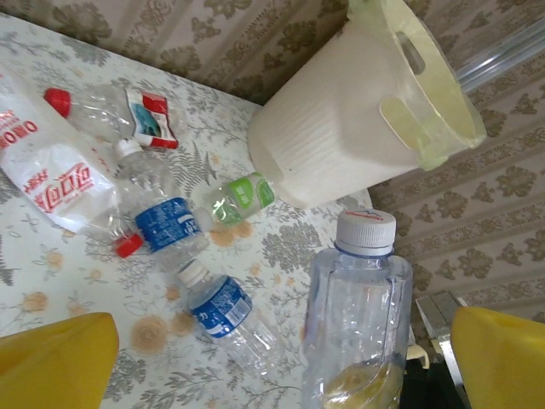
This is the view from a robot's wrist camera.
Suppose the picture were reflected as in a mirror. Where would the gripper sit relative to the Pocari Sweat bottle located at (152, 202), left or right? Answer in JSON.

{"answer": "left"}

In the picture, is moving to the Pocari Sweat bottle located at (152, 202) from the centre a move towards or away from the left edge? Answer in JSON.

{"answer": "towards"}

